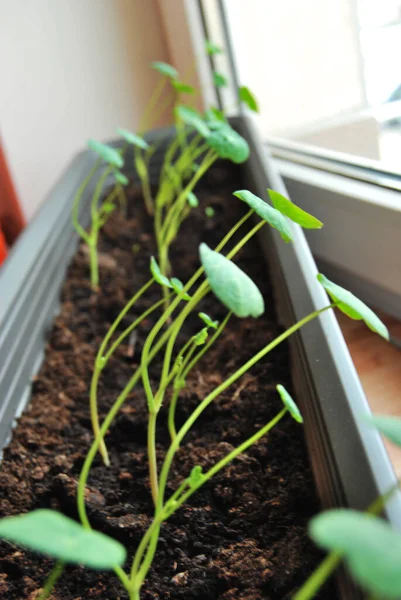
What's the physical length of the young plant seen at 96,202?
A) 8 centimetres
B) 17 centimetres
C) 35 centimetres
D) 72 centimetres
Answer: A
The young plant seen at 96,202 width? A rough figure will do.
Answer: 3 centimetres.
